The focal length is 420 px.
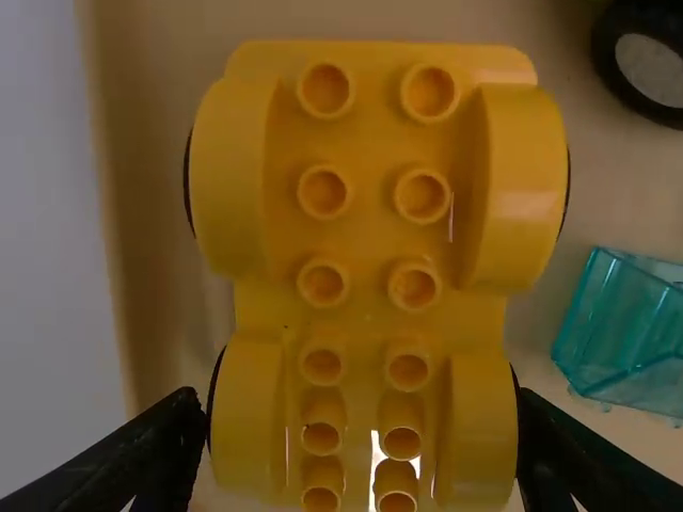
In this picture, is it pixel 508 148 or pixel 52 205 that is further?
pixel 52 205

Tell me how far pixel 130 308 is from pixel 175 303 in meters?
0.01

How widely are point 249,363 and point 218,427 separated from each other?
1.2 cm

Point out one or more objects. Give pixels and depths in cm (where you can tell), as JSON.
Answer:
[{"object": "clear block", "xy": [624, 331]}, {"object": "loose wheel", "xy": [607, 58], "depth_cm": 7.8}]

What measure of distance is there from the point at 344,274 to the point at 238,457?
0.124ft

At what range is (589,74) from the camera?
8.4cm

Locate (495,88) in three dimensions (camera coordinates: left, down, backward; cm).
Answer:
(-2.4, -2.8, -6.7)

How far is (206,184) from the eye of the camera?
0.06 metres

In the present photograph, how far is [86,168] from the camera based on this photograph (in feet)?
0.32

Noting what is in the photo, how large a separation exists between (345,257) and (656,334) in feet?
0.21

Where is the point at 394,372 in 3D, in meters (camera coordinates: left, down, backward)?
(-0.008, 0.021, -0.078)

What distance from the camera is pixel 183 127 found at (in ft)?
0.30

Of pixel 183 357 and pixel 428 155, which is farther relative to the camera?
pixel 183 357

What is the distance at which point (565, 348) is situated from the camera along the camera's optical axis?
0.10 meters

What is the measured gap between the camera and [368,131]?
68 mm

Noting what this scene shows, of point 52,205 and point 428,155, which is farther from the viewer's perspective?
point 52,205

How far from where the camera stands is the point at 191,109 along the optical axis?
3.61 inches

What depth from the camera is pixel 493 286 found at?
70 mm
